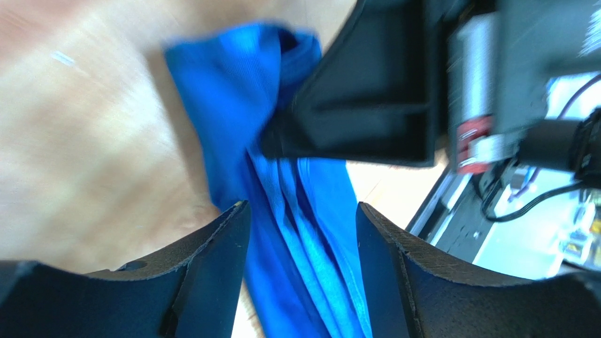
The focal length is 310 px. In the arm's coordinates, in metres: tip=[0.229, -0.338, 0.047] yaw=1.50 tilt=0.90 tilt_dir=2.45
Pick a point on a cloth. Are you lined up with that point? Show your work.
Cloth: pixel (241, 71)
Spot straight below the gripper: (273, 197)
Gap right in the picture ≈ -0.024 m
Gap up in the picture ≈ 0.065 m
Picture right, in the arm's axes = (cos(yaw), sin(yaw)) = (cos(1.50), sin(1.50)) = (0.071, 0.997)
Picture up, in the arm's axes = (-sin(yaw), cos(yaw)) = (-0.997, 0.071)
Move = gap right · picture right + gap up · picture up = -0.024 · (0.071, 0.997) + 0.065 · (-0.997, 0.071) = (-0.067, -0.019) m
New position = tip + move = (0.229, -0.338) + (-0.067, -0.019) = (0.162, -0.357) m
Distance to move = √((-0.067)² + (-0.019)²) = 0.070 m
Lined up (within 0.02 m)? 0.070 ≥ 0.02, so no
